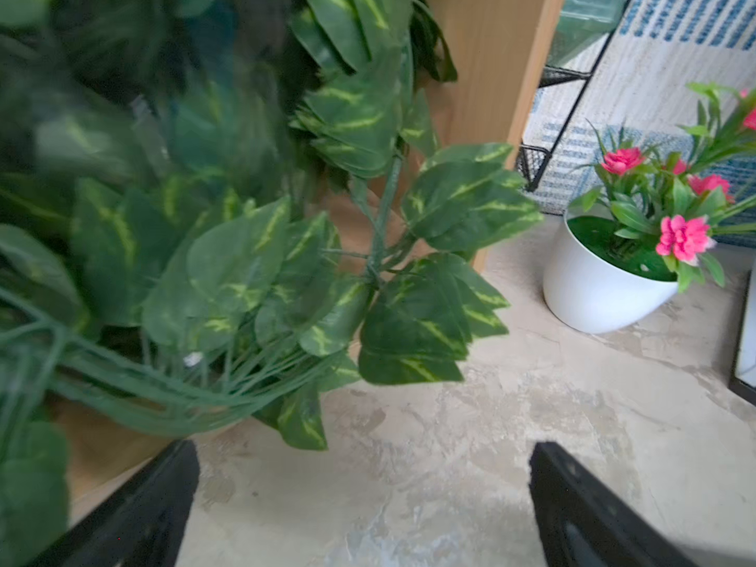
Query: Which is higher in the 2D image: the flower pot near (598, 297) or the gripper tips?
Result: The flower pot near (598, 297).
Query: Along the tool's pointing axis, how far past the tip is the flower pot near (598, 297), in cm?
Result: 18.4 centimeters.
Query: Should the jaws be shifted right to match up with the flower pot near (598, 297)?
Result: Yes.
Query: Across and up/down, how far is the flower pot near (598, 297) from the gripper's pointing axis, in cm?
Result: Right: 19.2 centimeters, then down: 7.0 centimeters.
